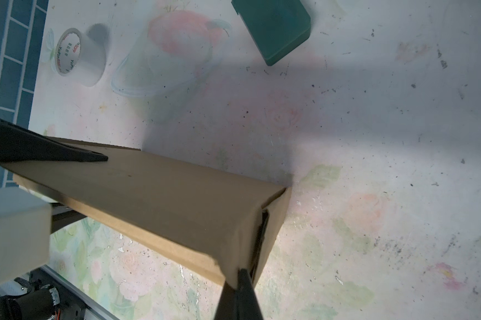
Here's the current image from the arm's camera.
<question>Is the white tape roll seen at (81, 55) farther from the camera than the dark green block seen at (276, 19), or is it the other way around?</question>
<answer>the white tape roll</answer>
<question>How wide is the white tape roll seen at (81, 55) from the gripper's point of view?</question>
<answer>about 10.5cm</answer>
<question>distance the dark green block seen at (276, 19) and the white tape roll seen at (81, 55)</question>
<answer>about 37.6cm</answer>
